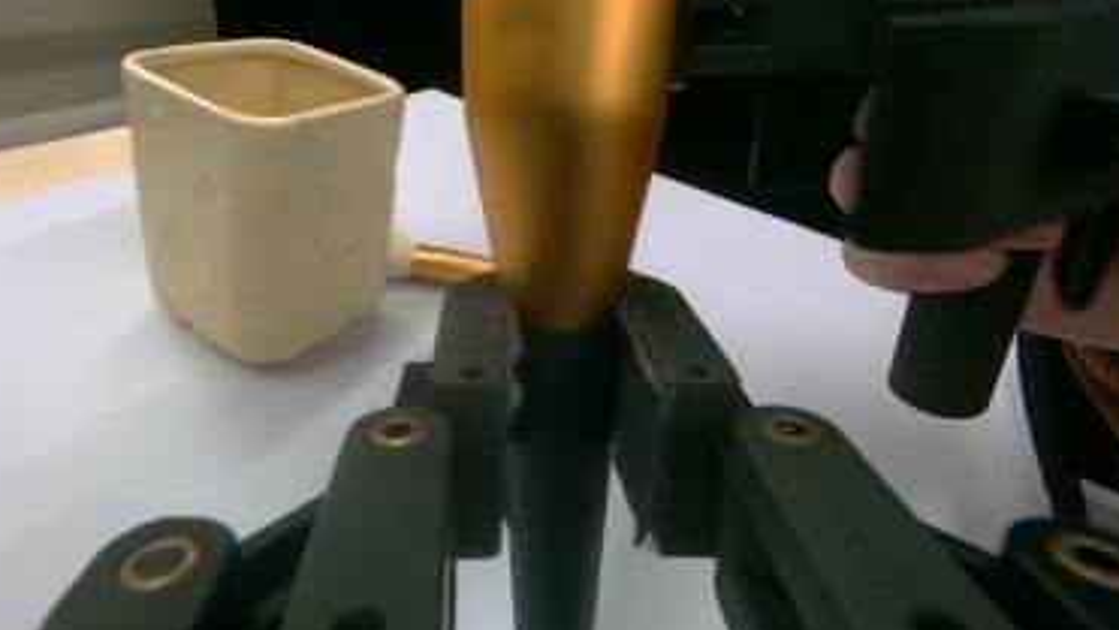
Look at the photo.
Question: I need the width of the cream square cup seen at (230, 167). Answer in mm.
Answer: 98 millimeters, roughly.

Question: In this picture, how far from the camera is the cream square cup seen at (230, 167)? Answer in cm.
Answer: 21.8 centimeters.

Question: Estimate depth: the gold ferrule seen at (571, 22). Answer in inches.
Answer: It's roughly 2.8 inches from the lens.

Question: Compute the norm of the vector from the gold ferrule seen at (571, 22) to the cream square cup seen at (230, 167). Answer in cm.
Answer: ~17.6 centimeters

